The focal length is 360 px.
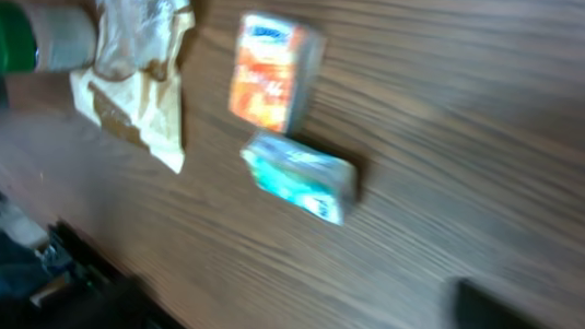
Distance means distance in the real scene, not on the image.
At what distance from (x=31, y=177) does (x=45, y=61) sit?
35.5 centimetres

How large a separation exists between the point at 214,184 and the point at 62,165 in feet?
1.04

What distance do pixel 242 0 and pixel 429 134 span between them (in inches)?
6.59

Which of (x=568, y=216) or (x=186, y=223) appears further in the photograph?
(x=186, y=223)

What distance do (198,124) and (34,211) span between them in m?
0.51

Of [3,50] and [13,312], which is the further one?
[13,312]

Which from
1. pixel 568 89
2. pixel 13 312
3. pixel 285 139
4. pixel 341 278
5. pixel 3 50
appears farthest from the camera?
pixel 13 312

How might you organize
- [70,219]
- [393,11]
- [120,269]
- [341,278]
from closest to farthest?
[393,11] < [341,278] < [120,269] < [70,219]

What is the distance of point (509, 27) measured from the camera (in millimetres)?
176

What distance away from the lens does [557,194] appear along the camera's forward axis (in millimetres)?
184

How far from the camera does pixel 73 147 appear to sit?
48.7 centimetres

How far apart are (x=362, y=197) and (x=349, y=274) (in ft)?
0.23

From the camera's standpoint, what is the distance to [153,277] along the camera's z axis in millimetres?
464

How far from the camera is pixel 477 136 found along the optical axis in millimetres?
199

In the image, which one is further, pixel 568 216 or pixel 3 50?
pixel 3 50

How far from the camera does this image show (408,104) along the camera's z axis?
0.22 metres

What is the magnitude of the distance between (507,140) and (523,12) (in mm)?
66

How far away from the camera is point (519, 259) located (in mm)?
204

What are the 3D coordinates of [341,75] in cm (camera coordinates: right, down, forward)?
(3.3, -5.9, 23.7)

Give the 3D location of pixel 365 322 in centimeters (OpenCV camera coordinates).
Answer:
(6.0, 12.9, 28.5)

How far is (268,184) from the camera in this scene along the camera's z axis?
25.3 cm

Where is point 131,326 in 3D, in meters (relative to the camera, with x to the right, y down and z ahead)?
(-0.040, 0.040, 0.089)

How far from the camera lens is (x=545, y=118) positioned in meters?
0.18
